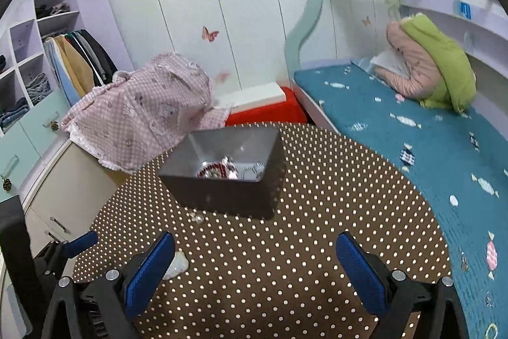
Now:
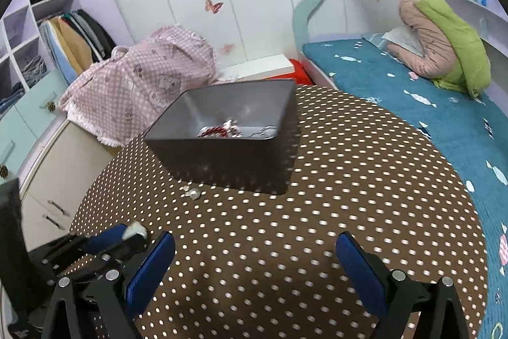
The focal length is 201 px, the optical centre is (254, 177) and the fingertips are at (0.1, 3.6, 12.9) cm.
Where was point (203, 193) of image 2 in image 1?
[206, 219]
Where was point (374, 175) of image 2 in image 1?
[347, 204]
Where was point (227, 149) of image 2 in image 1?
[226, 186]
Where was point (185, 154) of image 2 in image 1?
[191, 188]
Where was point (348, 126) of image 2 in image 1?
[326, 161]
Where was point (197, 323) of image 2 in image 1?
out of view
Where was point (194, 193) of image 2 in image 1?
[199, 218]
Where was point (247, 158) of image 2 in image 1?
[242, 192]
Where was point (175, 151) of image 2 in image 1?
[183, 185]
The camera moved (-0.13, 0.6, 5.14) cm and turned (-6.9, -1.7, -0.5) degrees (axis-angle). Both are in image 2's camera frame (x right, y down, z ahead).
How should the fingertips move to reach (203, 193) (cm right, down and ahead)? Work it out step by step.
Same point in image 1: (206, 219)
Lens distortion: too large to triangulate
Depth by eye: about 20.5 cm
Right of the camera: about -5.4 cm
Down from the camera: about 1.7 cm
From the fingertips = (right, down, depth) - fingertips = (-5.4, 1.7, 20.5) - (0.1, 3.6, 12.9) = (-5.5, -1.9, 7.6) cm
Between the fingers? no
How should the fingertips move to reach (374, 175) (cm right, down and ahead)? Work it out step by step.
Same point in image 1: (347, 204)
Lens distortion: too large to triangulate
Depth by eye: about 16.8 cm
Right of the camera: about 11.4 cm
Down from the camera: about -0.2 cm
From the fingertips = (right, down, depth) - fingertips = (11.4, -0.2, 16.8) - (0.1, 3.6, 12.9) = (11.3, -3.8, 3.9) cm
Between the fingers? no
